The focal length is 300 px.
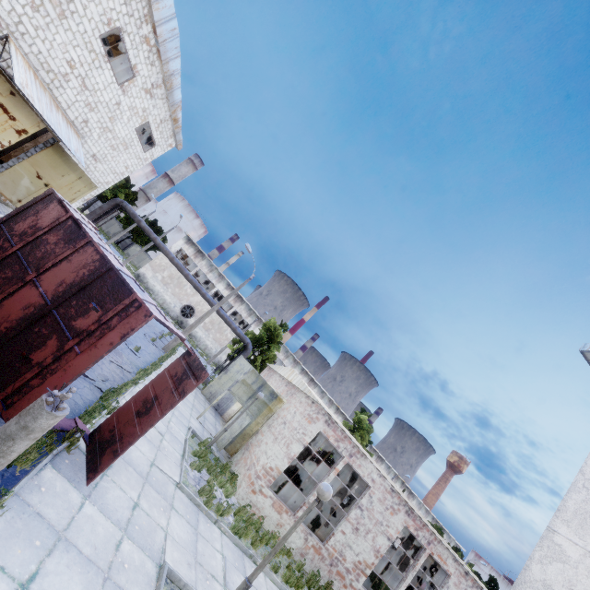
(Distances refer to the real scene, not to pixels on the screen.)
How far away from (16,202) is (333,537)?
2275cm

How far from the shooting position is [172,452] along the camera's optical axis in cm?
1033

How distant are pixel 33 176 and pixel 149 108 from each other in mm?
7675

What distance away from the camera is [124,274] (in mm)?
7438

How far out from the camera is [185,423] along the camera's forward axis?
13766 millimetres

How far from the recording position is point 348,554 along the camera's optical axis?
1296 cm

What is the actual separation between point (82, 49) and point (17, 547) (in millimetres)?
17393

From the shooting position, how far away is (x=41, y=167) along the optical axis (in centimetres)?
1568

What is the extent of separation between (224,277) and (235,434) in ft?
109

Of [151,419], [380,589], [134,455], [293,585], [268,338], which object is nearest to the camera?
[151,419]

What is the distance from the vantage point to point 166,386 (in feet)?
22.6

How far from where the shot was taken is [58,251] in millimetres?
7125

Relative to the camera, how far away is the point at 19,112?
39.4 ft

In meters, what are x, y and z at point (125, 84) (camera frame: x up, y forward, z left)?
(11.21, 15.70, 9.00)

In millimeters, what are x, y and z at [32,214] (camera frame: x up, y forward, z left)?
(2129, 7785, 6921)

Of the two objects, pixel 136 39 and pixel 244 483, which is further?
pixel 136 39

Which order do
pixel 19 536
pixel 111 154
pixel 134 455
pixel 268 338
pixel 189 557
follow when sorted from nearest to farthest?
pixel 19 536 < pixel 189 557 < pixel 134 455 < pixel 111 154 < pixel 268 338

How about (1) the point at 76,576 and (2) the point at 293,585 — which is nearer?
(1) the point at 76,576

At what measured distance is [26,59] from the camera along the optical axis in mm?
11500

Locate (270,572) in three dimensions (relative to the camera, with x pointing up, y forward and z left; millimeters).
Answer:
(-8745, 9281, 769)

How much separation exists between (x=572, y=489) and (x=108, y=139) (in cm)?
2400

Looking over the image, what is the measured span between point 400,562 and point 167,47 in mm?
30950

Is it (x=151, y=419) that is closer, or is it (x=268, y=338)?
(x=151, y=419)
